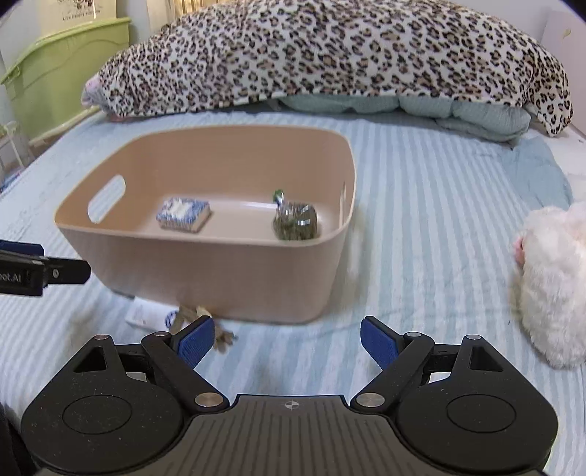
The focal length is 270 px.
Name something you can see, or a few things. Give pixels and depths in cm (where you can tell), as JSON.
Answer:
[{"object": "blue-patterned tissue pack", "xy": [183, 214], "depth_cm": 33.4}, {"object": "white plush toy", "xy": [553, 281]}, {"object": "white paper packet", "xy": [147, 313], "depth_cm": 24.3}, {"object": "leopard-print duvet", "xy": [330, 54], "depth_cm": 47.5}, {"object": "green storage box", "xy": [62, 69]}, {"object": "beige plastic basket", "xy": [227, 277], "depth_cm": 19.3}]

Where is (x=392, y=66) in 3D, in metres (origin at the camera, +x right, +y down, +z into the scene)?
(0.220, -0.416, 0.461)

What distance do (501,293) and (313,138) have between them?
0.28 m

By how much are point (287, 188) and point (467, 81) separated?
1.653 feet

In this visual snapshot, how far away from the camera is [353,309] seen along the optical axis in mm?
251

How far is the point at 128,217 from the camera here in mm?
327

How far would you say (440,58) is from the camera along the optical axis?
16.22 inches

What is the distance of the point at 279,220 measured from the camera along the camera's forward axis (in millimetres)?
322

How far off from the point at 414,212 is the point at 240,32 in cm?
57.8

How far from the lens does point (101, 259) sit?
0.694 ft

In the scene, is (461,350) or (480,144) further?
(480,144)

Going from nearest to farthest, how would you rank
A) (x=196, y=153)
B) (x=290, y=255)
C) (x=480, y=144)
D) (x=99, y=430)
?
(x=99, y=430) → (x=290, y=255) → (x=196, y=153) → (x=480, y=144)

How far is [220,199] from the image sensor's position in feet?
1.23

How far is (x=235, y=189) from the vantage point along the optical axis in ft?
1.19

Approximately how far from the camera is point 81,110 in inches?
31.80

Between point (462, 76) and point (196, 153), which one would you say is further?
point (462, 76)

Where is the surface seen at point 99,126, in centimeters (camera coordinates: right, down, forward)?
(-74.1, -50.7, 77.4)

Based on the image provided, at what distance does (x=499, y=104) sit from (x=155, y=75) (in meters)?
0.91
